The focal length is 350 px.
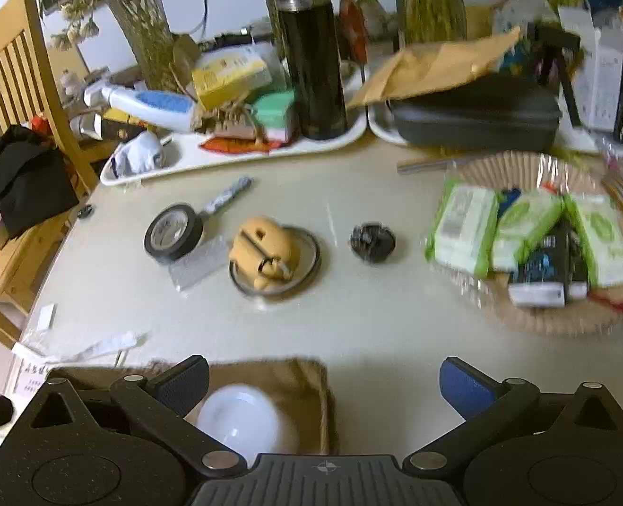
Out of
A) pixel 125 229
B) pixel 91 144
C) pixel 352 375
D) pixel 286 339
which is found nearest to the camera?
pixel 352 375

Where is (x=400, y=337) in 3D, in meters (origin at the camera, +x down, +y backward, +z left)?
(0.068, -0.274, -0.072)

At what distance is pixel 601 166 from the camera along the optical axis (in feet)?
1.061

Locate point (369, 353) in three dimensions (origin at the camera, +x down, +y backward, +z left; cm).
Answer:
(8.0, -27.1, -4.6)

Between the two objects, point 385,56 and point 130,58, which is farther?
point 130,58

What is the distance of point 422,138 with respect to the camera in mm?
369

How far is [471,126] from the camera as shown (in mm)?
333

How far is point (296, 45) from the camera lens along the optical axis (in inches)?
14.08

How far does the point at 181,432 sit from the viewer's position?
2.51 inches

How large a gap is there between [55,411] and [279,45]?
1.768 feet

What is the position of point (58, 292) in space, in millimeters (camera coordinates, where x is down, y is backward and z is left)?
(46, -382, 337)

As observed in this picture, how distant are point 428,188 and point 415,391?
0.736 ft

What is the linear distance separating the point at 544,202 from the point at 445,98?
15.3 centimetres

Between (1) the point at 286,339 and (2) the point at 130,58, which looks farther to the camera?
(2) the point at 130,58

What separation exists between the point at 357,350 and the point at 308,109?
0.304 meters

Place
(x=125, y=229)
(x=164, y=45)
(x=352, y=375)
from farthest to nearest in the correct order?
(x=164, y=45)
(x=125, y=229)
(x=352, y=375)

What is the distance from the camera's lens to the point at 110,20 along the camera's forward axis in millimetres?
864

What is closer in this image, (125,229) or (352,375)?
(352,375)

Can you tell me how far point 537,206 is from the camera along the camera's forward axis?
0.880 ft

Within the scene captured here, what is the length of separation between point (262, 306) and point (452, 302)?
16.8cm

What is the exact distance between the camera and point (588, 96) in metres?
0.351

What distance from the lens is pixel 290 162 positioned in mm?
442

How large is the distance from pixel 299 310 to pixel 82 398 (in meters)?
0.241
